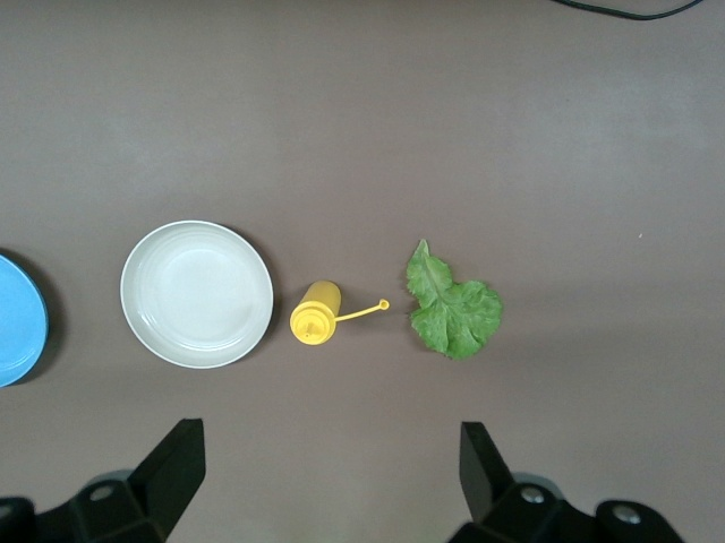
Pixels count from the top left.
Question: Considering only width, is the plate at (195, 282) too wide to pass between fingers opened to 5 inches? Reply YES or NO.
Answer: YES

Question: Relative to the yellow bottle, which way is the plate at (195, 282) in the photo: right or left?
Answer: left

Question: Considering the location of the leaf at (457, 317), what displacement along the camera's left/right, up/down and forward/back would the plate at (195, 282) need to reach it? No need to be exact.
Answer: 14 inches to the right, 2 inches down, 0 inches forward

